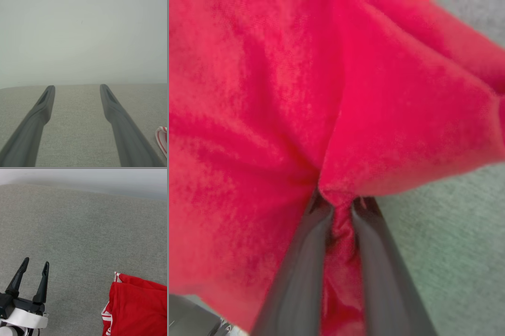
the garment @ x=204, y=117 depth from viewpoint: 0.097 meters
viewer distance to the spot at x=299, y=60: 0.086 meters
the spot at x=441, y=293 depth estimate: 0.097 meters
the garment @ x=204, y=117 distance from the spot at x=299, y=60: 0.048 meters
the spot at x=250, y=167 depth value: 0.098 meters
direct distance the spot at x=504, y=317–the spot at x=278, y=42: 0.147 meters
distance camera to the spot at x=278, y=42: 0.086 meters
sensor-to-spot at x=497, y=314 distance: 0.095 meters
